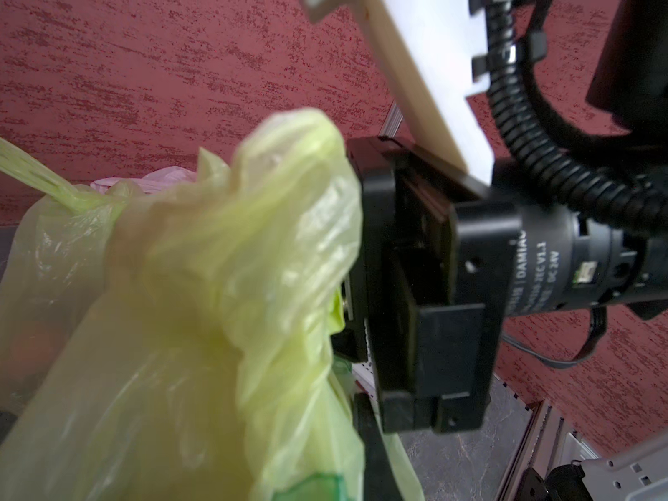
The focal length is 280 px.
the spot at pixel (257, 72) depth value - 54.2 cm.
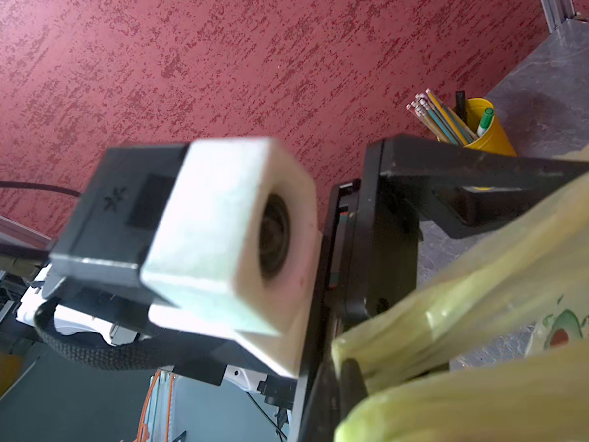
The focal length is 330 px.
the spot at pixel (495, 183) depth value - 10.9 cm.
